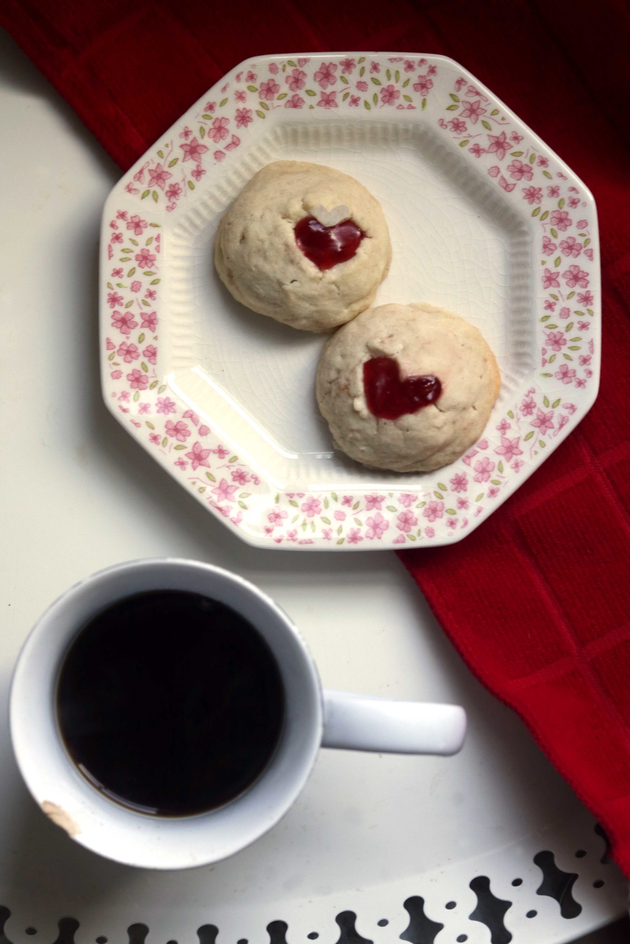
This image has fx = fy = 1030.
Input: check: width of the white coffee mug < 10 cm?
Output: Yes
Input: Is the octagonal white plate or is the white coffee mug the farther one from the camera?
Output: octagonal white plate
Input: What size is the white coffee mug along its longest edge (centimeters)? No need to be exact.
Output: 13
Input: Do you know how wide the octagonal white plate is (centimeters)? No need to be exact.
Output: 17
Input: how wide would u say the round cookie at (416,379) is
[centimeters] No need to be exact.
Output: 6
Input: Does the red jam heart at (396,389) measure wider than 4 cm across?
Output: No
